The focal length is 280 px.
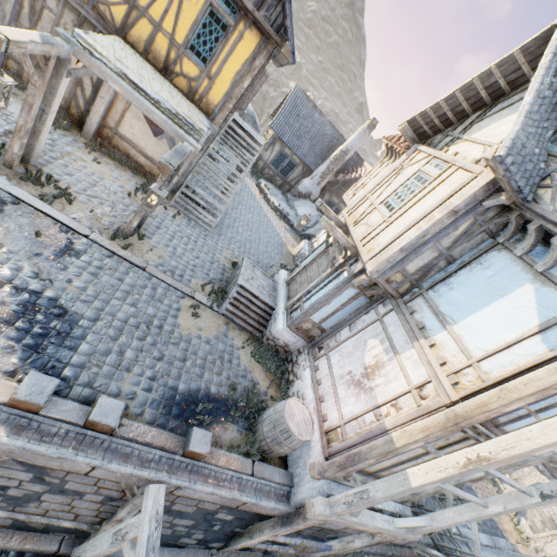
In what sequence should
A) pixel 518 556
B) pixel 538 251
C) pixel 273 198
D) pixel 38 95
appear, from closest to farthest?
1. pixel 538 251
2. pixel 38 95
3. pixel 518 556
4. pixel 273 198

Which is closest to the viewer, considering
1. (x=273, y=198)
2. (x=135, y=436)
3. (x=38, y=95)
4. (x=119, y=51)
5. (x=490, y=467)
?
(x=490, y=467)

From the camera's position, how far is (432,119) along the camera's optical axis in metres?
8.18

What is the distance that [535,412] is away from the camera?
5.08m

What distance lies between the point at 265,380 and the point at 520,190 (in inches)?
277

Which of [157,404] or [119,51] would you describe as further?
[119,51]

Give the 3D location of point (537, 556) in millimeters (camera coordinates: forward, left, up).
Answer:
(12742, -11846, -12722)

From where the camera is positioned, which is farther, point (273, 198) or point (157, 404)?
point (273, 198)

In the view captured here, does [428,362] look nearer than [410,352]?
Yes

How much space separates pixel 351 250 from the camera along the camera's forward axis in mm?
7680

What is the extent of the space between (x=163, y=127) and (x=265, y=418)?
23.0 feet

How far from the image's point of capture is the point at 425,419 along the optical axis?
4871 mm

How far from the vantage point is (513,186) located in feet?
16.4

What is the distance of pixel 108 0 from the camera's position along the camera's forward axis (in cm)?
734

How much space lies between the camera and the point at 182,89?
8.54 metres

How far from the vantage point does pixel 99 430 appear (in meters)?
4.31

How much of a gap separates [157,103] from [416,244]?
6931 millimetres

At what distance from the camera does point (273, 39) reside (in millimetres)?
7684

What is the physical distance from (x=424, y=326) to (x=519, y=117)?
4.20 meters

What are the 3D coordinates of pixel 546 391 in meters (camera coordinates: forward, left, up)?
(3.98, -3.83, -1.61)

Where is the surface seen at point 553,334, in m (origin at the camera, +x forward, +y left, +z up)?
(4.33, -4.28, -0.87)

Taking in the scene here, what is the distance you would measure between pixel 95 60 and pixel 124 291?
15.8 ft

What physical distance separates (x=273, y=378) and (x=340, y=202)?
17178 millimetres
